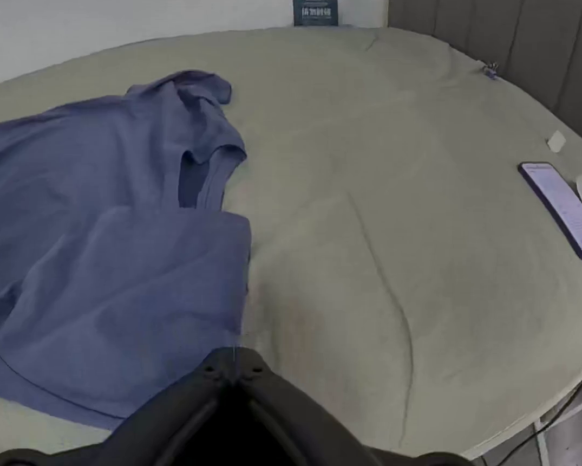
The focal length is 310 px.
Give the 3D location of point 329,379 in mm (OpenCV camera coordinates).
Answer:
(28, 94, 187)

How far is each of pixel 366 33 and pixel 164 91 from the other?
73.8 cm

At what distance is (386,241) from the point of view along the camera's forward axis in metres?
0.263

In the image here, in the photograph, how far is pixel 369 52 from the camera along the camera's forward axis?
0.635m

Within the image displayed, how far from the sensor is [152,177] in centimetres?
29.0

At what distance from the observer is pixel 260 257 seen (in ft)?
0.801

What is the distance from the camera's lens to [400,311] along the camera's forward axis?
22.1 centimetres

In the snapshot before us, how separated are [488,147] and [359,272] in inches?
11.89

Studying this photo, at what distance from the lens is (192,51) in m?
0.687

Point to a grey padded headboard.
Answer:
[561, 50]

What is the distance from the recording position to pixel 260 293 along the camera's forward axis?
0.730ft

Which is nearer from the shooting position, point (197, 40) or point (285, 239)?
point (285, 239)

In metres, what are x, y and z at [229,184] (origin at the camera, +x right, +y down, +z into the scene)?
(-0.061, -0.048, 0.300)

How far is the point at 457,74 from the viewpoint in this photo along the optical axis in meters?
0.535

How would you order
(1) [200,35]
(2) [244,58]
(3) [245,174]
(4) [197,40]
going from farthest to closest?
(1) [200,35], (4) [197,40], (2) [244,58], (3) [245,174]

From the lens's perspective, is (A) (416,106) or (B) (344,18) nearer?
(A) (416,106)

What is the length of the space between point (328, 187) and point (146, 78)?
48.6 cm

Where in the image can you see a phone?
(564,208)

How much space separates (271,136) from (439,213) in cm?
21.1
